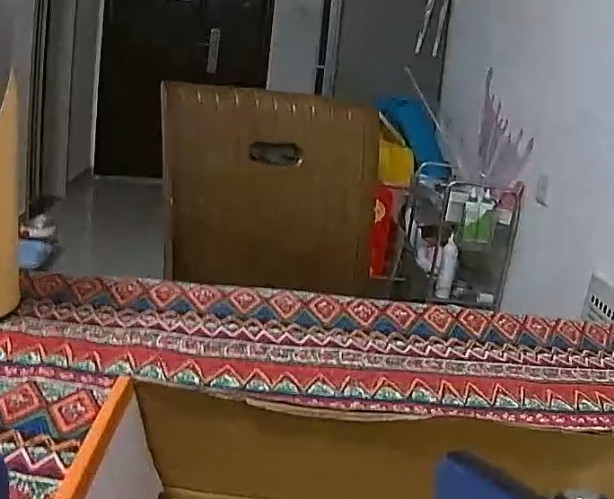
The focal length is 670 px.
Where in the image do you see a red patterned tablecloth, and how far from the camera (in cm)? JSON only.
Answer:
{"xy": [325, 348], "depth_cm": 54.5}

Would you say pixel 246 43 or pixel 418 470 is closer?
pixel 418 470

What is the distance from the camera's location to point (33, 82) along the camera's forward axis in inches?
127.40

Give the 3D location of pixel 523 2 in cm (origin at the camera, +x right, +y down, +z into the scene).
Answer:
(75.3, -84.1, 210.2)

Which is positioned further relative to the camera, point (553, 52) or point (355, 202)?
point (553, 52)

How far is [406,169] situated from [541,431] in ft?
7.864

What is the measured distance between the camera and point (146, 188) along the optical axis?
4440mm

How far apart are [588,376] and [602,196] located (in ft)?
3.785

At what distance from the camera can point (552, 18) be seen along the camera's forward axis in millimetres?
1880

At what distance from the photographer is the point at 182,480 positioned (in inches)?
12.64

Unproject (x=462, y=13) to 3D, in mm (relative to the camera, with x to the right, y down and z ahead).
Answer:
(693, -1021, 2747)

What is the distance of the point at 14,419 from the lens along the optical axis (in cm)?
37.0

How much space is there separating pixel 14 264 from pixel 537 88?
184.4cm

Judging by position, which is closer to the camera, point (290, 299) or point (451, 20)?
point (290, 299)

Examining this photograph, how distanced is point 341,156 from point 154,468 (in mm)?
926

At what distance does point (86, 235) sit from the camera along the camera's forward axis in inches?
130.31

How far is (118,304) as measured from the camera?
1.854ft

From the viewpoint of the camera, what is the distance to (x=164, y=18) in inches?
177.95

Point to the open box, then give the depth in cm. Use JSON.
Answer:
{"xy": [415, 456], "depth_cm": 32.0}
